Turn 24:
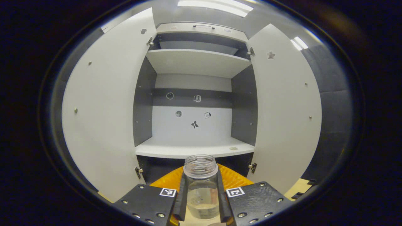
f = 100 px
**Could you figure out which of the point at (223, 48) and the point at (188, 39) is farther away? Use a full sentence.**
Of the point at (223, 48) and the point at (188, 39), the one sitting further away is the point at (223, 48).

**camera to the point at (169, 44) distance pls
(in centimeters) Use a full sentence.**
By my estimate, the point at (169, 44) is 17.7 cm from the camera.

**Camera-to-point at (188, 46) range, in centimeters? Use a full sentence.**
Relative to the camera, the point at (188, 46) sits at a depth of 19.5 cm.

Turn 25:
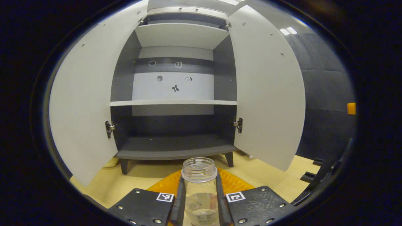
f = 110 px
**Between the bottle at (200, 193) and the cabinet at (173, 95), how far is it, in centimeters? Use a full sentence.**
The bottle at (200, 193) lies at a distance from the cabinet at (173, 95) of about 58.6 cm.

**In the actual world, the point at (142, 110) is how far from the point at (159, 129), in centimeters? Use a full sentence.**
Measured in 3D, the distance from the point at (142, 110) to the point at (159, 129) is 15.3 cm.

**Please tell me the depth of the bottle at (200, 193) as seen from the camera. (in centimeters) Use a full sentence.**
Relative to the camera, the bottle at (200, 193) sits at a depth of 8.3 cm.

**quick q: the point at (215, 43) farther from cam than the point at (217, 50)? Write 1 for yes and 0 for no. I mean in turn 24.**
0

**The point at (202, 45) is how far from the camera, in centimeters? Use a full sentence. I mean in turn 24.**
The range from the camera to the point at (202, 45) is 18.7 cm.

